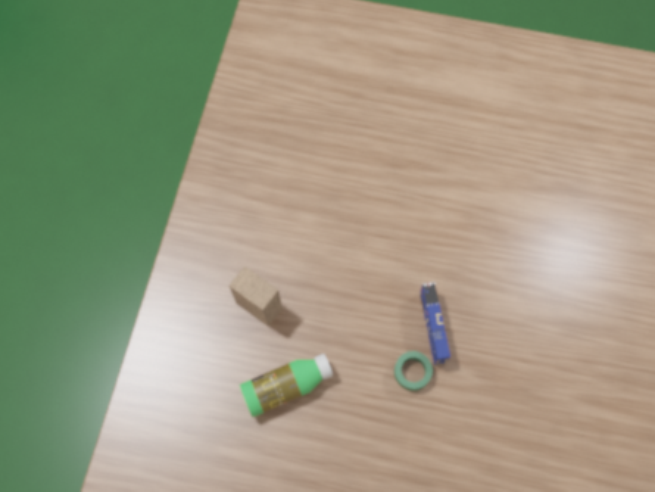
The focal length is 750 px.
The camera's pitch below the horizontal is 69°.
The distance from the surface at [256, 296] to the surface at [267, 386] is 11 cm.
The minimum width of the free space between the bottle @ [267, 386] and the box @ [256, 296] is 6 cm.
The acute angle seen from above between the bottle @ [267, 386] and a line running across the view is 23°.
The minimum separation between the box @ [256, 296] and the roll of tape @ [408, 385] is 17 cm.
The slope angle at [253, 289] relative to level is 1°.
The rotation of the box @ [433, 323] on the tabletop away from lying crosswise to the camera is 82°.
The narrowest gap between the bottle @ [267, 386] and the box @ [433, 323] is 13 cm.
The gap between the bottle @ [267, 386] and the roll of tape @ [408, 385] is 8 cm.
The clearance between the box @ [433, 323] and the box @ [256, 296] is 19 cm.
